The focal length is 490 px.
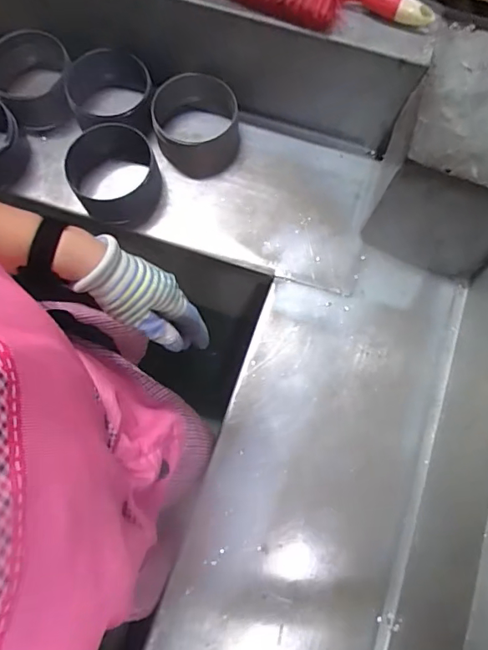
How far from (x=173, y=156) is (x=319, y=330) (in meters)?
0.366

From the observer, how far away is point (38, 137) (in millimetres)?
854

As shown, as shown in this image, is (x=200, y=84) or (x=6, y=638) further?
(x=200, y=84)

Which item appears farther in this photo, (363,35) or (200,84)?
(200,84)

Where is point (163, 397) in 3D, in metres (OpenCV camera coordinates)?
(-0.102, 0.091, 0.625)

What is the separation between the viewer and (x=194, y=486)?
2.200 feet

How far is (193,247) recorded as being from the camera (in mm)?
801

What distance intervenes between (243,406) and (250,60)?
0.541 meters

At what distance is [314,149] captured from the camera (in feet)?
2.725

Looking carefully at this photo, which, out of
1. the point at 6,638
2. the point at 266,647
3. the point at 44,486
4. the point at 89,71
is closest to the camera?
the point at 6,638

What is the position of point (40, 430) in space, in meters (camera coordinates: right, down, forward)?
(-0.102, 0.052, 0.249)

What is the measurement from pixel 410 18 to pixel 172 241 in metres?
0.461

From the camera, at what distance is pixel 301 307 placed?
758mm

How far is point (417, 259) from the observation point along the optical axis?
0.758 metres

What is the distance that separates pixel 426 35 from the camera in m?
0.657

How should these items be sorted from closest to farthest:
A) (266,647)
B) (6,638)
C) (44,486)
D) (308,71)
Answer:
(6,638) → (44,486) → (266,647) → (308,71)

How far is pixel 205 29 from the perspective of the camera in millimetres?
747

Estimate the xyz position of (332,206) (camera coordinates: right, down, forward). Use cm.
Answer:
(14.4, -19.4, 80.1)

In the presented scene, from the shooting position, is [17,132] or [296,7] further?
[17,132]

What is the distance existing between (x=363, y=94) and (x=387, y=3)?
123 mm

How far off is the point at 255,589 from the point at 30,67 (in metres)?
0.928

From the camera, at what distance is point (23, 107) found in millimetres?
818

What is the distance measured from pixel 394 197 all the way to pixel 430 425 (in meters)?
0.321
